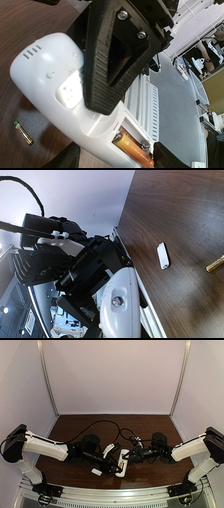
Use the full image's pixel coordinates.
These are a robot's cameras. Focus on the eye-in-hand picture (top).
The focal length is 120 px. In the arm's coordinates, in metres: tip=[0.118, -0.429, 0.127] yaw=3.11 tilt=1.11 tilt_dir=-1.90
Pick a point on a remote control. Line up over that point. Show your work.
Remote control: pixel (45, 77)
Spot straight below the gripper: (116, 148)
Gap right in the image ≈ -0.065 m
Gap up in the image ≈ 0.021 m
Image right, in the arm's axes = (cos(yaw), sin(yaw)) = (cos(3.11), sin(3.11)) = (-1.000, 0.032)
Image up, in the arm's axes = (-sin(yaw), cos(yaw)) = (-0.032, -1.000)
Move = gap right × image right + gap up × image up = -0.065 × (-1.000, 0.032) + 0.021 × (-0.032, -1.000) = (0.064, -0.023) m
Goal = tip + move = (0.118, -0.429) + (0.064, -0.023) = (0.182, -0.452) m
Distance to move = √(0.064² + (-0.023)²) = 0.068 m
Lined up before moving (within 0.02 m)? 0.068 ≥ 0.02, so no
